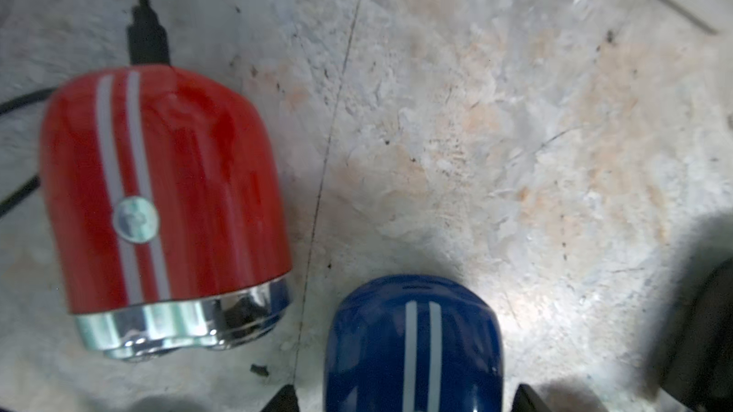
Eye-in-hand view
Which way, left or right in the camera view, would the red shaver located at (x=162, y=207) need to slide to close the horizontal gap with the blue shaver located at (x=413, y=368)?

right

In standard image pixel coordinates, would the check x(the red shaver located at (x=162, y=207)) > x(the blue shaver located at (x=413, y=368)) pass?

no

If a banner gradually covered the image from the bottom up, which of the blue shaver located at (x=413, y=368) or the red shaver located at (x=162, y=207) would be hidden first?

the blue shaver

